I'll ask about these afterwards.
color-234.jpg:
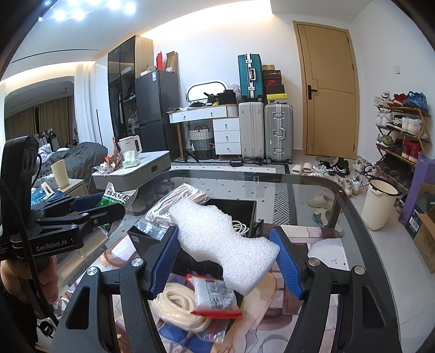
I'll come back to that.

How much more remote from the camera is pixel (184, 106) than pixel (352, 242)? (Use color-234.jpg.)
That's about 2.17 m.
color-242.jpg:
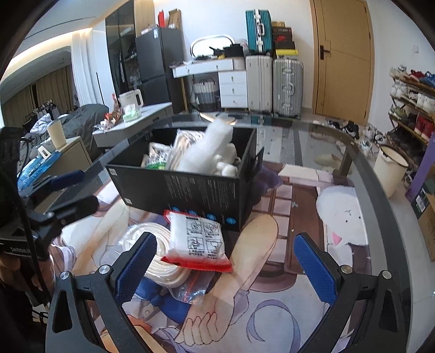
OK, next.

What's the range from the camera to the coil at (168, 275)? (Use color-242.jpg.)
Its depth is about 0.13 m.
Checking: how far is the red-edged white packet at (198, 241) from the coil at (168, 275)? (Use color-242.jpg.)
Close to 0.04 m.
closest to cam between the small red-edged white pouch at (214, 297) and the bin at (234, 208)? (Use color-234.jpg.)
That's the small red-edged white pouch.
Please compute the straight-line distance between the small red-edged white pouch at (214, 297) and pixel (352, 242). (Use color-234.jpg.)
The distance is about 0.27 m.
